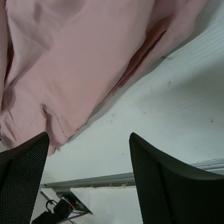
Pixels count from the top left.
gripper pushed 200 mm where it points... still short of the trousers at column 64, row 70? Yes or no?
no
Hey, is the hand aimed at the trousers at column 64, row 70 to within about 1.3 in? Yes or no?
no
